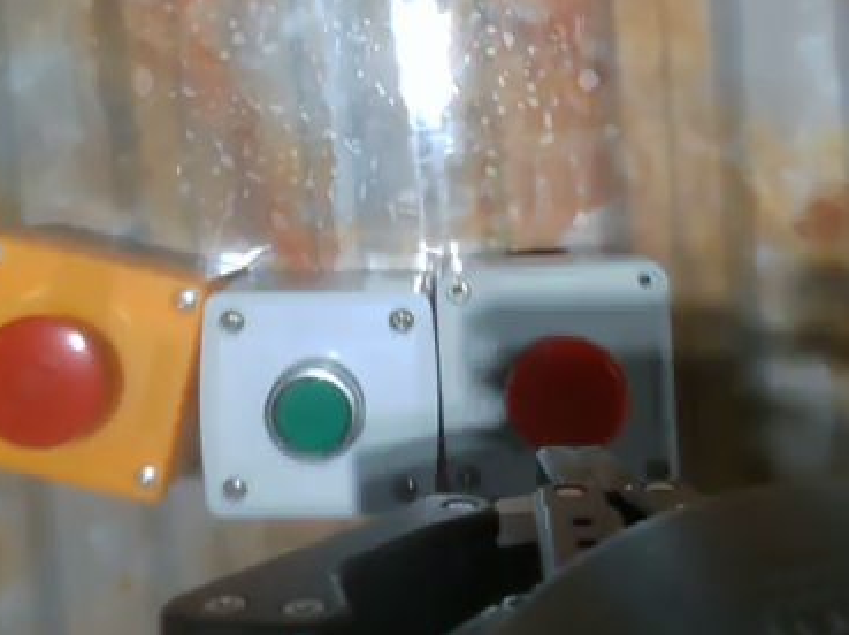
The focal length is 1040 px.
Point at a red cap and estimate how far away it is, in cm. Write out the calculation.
Location: (44, 360)
Opposite edges: (42, 316), (42, 447)
Apparent span = 447 − 316 = 131 px
Actual span ≈ 3.9 cm
Distance from the camera = focal length × actual span / apparent span = 1040 × 3.9 / 131 = 31.0 cm
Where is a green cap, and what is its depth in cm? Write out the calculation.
Location: (309, 417)
Opposite edges: (270, 416), (353, 416)
Apparent span = 353 − 270 = 83 px
Actual span ≈ 2.5 cm
Distance from the camera = focal length × actual span / apparent span = 1040 × 2.5 / 83 = 31.3 cm
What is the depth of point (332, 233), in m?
0.394
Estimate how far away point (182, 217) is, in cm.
39.5
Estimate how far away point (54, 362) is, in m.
0.312
